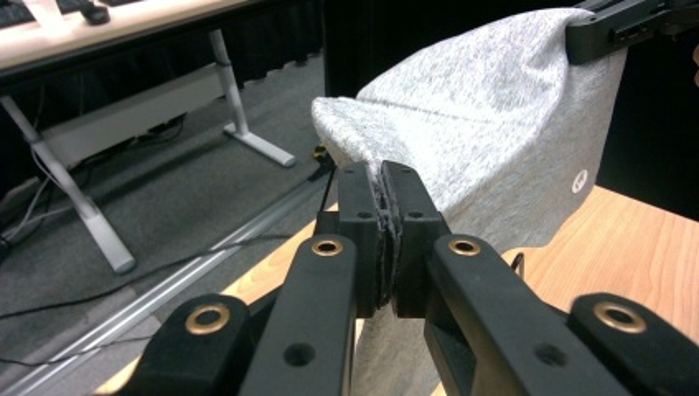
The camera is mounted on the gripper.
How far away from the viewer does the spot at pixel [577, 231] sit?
453 millimeters
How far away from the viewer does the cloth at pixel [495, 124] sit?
172 millimeters
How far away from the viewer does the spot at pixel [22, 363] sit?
1018 millimeters
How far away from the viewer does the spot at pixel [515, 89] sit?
180 millimeters
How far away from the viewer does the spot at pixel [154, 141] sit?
1852 millimeters
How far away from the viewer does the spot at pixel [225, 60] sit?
1565 millimeters
